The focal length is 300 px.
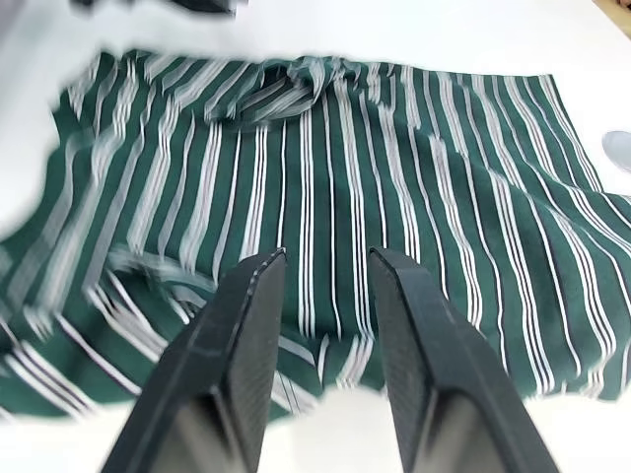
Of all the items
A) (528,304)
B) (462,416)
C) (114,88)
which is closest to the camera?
(462,416)

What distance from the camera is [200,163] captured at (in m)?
0.233

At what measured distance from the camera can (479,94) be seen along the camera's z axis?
0.982 ft

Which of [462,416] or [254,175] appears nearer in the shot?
[462,416]

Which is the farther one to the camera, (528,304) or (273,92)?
(273,92)

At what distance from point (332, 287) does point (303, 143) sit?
0.128 metres

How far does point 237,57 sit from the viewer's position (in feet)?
0.961

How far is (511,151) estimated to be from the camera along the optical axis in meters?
0.265

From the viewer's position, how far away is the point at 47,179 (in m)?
0.209

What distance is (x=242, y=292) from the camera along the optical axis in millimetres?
69

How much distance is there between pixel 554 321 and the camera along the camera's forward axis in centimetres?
17.4

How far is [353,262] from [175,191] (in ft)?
0.459

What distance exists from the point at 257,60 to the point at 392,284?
306mm

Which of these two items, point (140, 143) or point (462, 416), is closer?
point (462, 416)

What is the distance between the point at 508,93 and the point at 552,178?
4.42 inches

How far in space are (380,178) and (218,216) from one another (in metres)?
0.124

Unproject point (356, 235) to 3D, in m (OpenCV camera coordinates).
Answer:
(0.027, -0.012, 0.204)

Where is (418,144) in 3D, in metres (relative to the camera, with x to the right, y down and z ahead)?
(0.084, -0.089, 0.247)

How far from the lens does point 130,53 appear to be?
0.909 ft

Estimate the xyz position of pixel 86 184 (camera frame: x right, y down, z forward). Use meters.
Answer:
(-0.165, -0.048, 0.214)

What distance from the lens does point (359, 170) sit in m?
0.233

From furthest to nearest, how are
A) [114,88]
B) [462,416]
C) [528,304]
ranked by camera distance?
[114,88] → [528,304] → [462,416]

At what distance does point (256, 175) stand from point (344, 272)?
10.4cm
